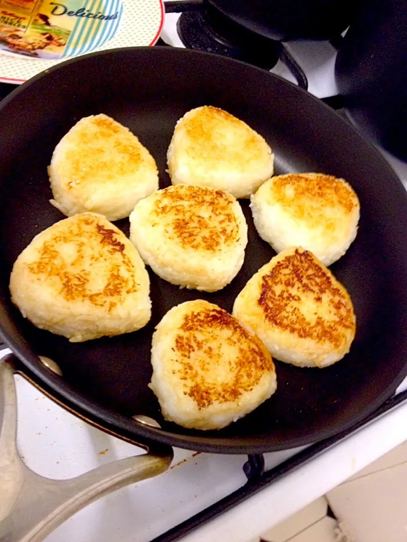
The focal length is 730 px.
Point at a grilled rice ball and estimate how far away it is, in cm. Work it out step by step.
Location: (82, 280)
Endpoints: (14, 263), (148, 296)
Apparent span = √((148 − 14)² + (296 − 263)²) = 138 px
True span ≈ 8.5 cm
Distance from the camera = focal length × true span / apparent span = 730 × 8.5 / 138 = 45.0 cm
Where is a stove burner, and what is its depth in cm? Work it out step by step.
Location: (225, 38)
Endpoints: (178, 20), (277, 58)
Apparent span = √((277 − 178)² + (58 − 20)²) = 106 px
True span ≈ 9.0 cm
Distance from the camera = focal length × true span / apparent span = 730 × 9.0 / 106 = 62.0 cm
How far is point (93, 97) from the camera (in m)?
0.526
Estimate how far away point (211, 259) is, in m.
0.483
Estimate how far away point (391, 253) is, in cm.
52.0
